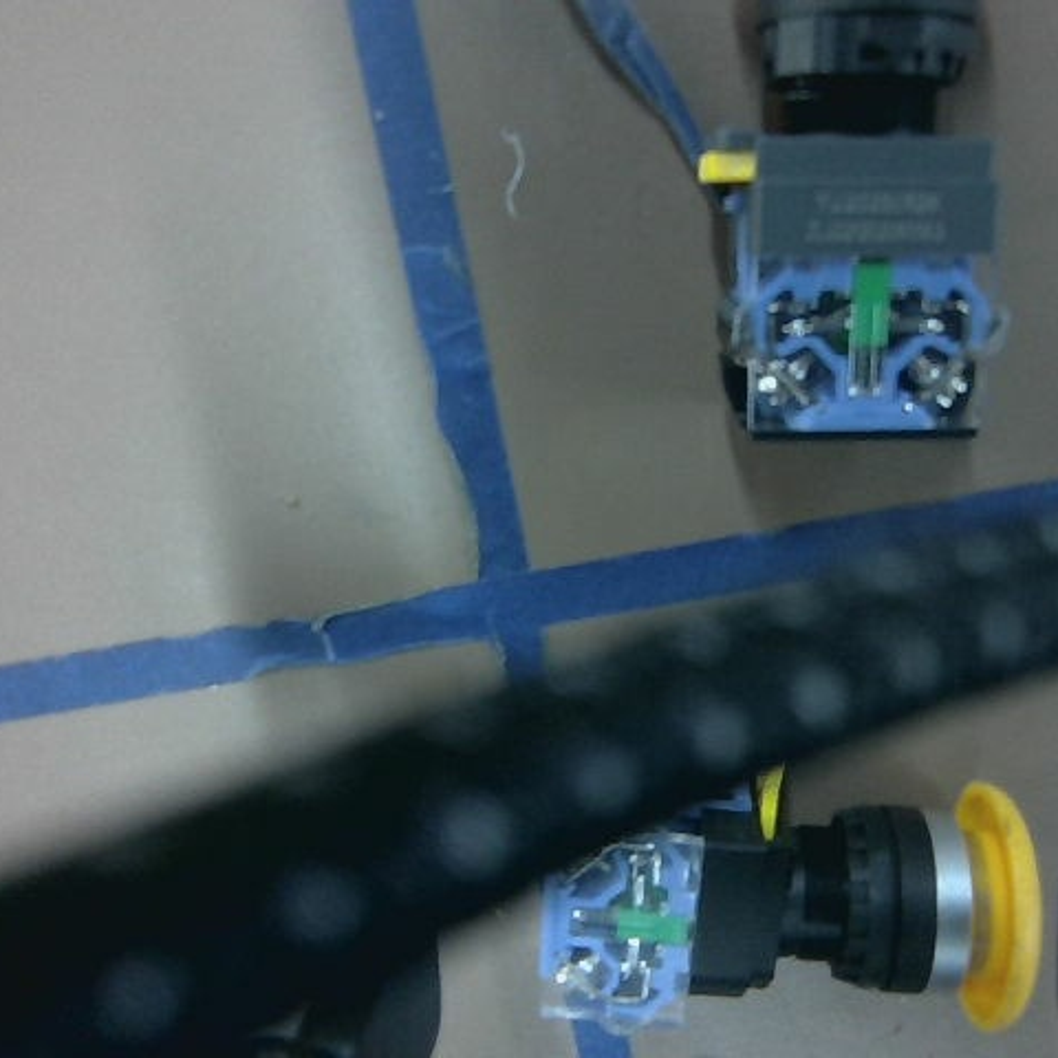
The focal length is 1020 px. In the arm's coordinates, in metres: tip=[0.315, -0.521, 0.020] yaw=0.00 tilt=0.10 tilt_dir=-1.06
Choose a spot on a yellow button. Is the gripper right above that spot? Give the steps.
Yellow button: at (854, 937)
Spot straight below the gripper: (740, 899)
Error right in the picture ≈ 0.018 m
Error up in the picture ≈ -0.007 m
Picture right, in the arm's axes = (cos(yaw), sin(yaw)) = (cos(0.00), sin(0.00)) = (1.000, 0.000)
Picture up, in the arm's axes = (-sin(yaw), cos(yaw)) = (0.000, 1.000)
Move = error right * picture right + error up * picture up = 0.018 * (1.000, 0.000) + (-0.007) * (0.000, 1.000) = (0.018, -0.007) m
Target = tip + move = (0.315, -0.521) + (0.018, -0.007) = (0.333, -0.528) m
Distance to move = sqrt(0.018^2 + (-0.007)^2) = 0.019 m
Lined up (within 0.02 m)? 0.019 < 0.02, so yes
